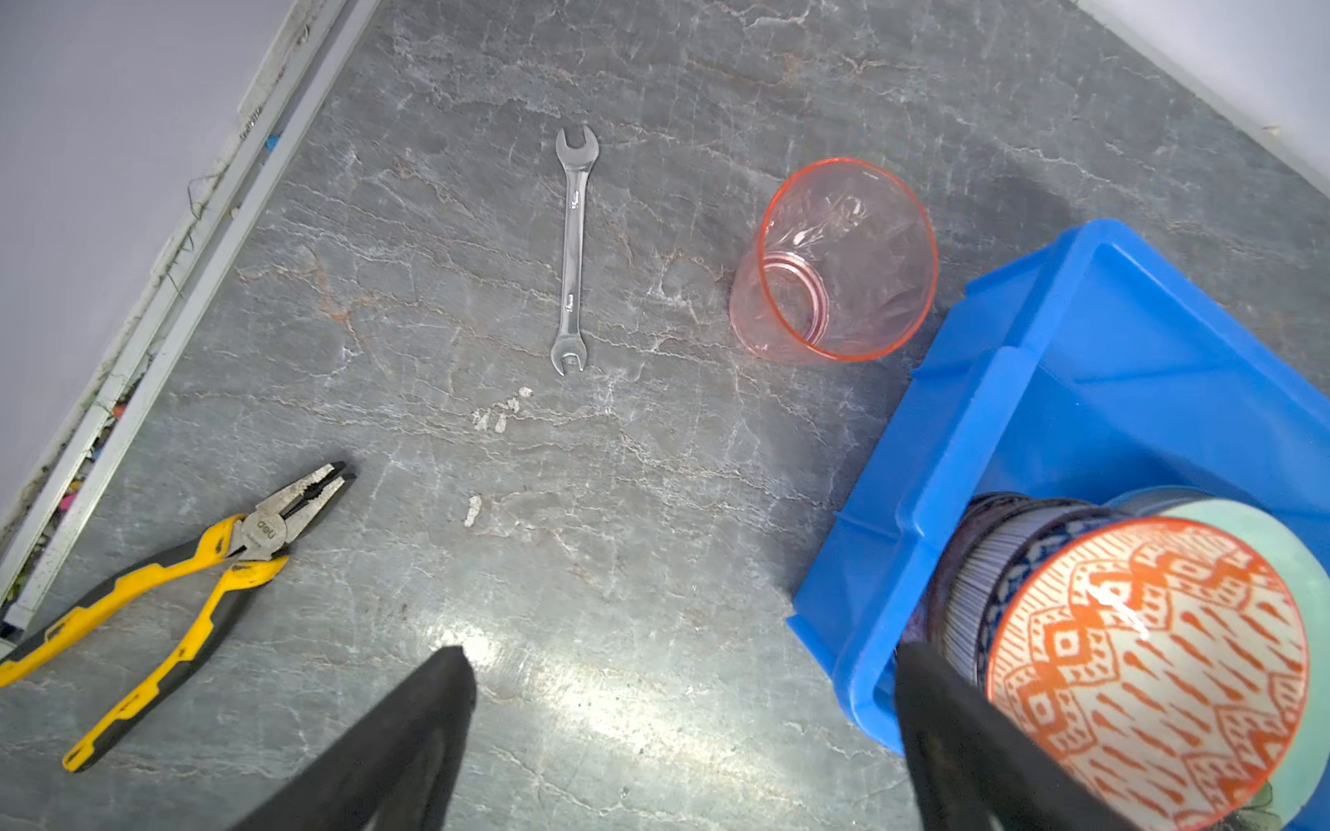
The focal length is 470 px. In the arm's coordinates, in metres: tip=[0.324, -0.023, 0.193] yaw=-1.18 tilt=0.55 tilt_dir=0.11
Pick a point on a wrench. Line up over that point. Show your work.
Wrench: at (575, 157)
Spot straight below the gripper: (616, 520)
Error right in the picture ~ -0.025 m
Error up in the picture ~ 0.199 m
Picture right, in the arm's axes = (cos(yaw), sin(yaw)) = (cos(-1.18), sin(-1.18)) = (0.381, -0.925)
Picture up, in the arm's axes = (-sin(yaw), cos(yaw)) = (0.925, 0.381)
Move = error right * picture right + error up * picture up = -0.025 * (0.381, -0.925) + 0.199 * (0.925, 0.381) = (0.175, 0.099) m
Target = tip + move = (0.324, -0.023) + (0.175, 0.099) = (0.499, 0.076) m
Distance to move = sqrt(0.175**2 + 0.099**2) = 0.201 m
Already lined up (within 0.02 m)? 0.201 >= 0.02, so no
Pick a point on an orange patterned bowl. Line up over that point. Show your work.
Orange patterned bowl: at (1147, 667)
Spot straight below the gripper: (616, 520)
Error right in the picture ~ 0.232 m
Error up in the picture ~ -0.052 m
Picture right, in the arm's axes = (cos(yaw), sin(yaw)) = (cos(-1.18), sin(-1.18)) = (0.381, -0.925)
Picture up, in the arm's axes = (-sin(yaw), cos(yaw)) = (0.925, 0.381)
Move = error right * picture right + error up * picture up = 0.232 * (0.381, -0.925) + (-0.052) * (0.925, 0.381) = (0.040, -0.234) m
Target = tip + move = (0.324, -0.023) + (0.040, -0.234) = (0.364, -0.257) m
Distance to move = sqrt(0.040**2 + (-0.234)**2) = 0.237 m
Already lined up (within 0.02 m)? 0.237 >= 0.02, so no
